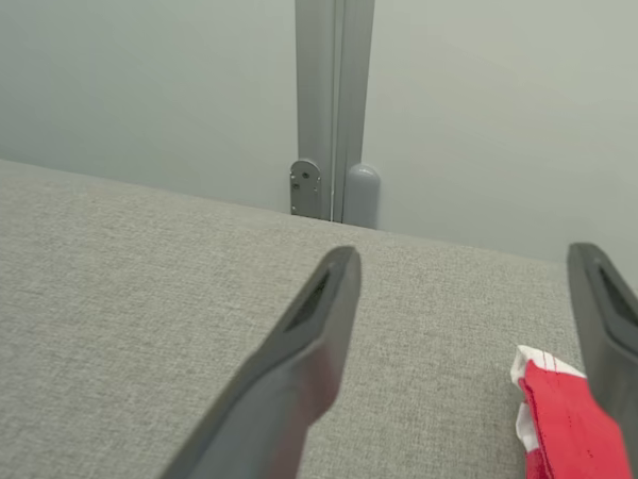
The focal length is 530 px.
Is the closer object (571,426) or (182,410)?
(571,426)

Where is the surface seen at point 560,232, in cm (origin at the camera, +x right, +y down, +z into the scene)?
(28.7, -0.7, 58.6)

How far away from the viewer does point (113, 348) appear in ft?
0.841

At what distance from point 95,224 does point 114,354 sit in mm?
106

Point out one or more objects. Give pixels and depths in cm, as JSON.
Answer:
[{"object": "post", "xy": [332, 28], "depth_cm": 53.0}]

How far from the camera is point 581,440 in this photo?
0.173 m

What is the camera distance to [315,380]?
86 millimetres

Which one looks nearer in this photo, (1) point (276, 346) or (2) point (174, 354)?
(1) point (276, 346)

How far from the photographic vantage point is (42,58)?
64.7 centimetres

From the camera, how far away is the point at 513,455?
213 mm

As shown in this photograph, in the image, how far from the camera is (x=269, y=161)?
646 mm

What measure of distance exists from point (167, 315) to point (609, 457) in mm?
204

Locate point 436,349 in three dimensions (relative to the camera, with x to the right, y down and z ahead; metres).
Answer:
(0.058, 0.055, 0.258)

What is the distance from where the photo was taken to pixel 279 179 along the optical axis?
0.658 metres

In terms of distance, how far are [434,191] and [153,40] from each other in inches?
13.40

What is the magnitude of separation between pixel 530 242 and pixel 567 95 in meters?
0.193

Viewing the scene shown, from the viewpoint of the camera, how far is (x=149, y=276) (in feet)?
0.974

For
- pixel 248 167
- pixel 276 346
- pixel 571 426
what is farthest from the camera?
pixel 248 167
